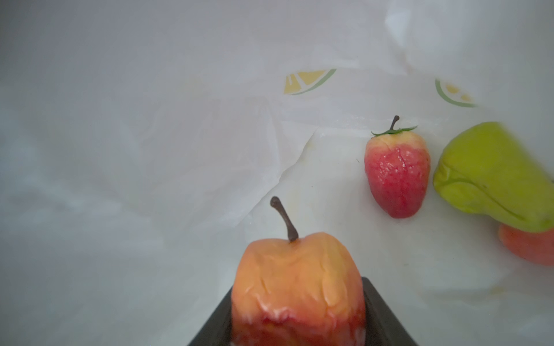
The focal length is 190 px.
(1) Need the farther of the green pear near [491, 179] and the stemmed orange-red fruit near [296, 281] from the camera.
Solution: green pear
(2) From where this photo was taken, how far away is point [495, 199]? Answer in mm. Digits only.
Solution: 134
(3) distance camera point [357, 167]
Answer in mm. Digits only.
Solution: 215
